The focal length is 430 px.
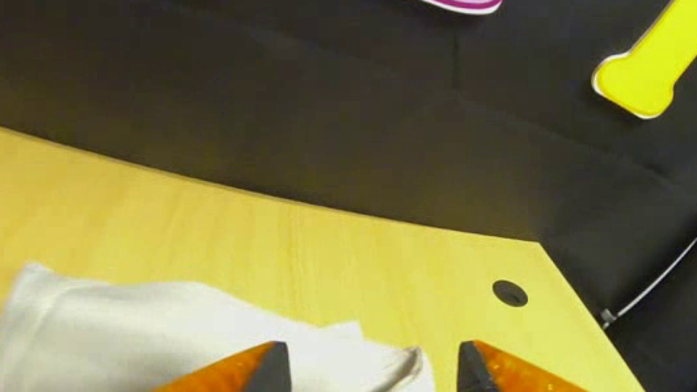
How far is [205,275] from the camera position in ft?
1.306

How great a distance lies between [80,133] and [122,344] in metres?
0.306

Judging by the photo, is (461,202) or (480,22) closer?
(480,22)

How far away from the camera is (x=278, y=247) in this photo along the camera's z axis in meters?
0.468

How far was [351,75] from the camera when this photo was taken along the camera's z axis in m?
0.370

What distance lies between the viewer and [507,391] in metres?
0.105

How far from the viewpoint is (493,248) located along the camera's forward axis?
1.952 feet

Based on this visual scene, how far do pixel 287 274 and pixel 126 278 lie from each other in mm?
169

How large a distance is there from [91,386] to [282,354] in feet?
0.690

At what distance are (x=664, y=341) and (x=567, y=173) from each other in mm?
454

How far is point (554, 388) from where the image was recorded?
0.101 meters

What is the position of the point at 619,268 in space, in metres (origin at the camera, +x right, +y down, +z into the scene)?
(0.504, 0.167, 0.663)

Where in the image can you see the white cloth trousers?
(198, 363)

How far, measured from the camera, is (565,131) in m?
0.427

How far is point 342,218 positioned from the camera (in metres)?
0.545

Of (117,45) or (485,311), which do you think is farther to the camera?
(485,311)

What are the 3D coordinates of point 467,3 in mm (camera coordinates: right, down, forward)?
(96, -180, 302)
